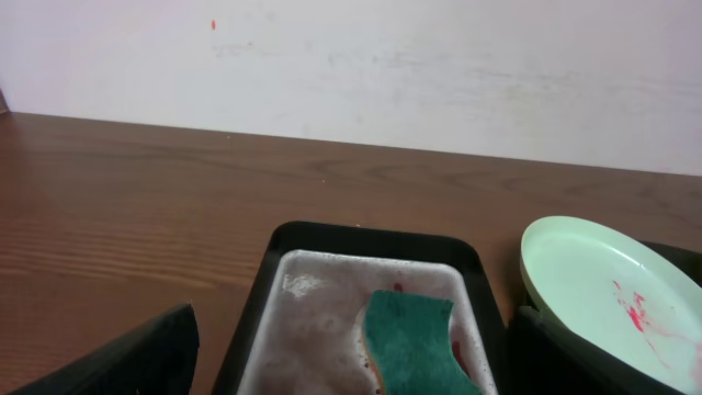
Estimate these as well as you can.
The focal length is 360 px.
Q1. In order to align with the green sponge, should the arm translate left or right?
A1. right

Q2. Camera distance of the green sponge? Use millimetres. A rough figure will do. Leave out the unit.
A2. 284

Q3. vertical gripper-frame offset to the green sponge? Use millimetres. A rough figure will do.
A3. down: 143

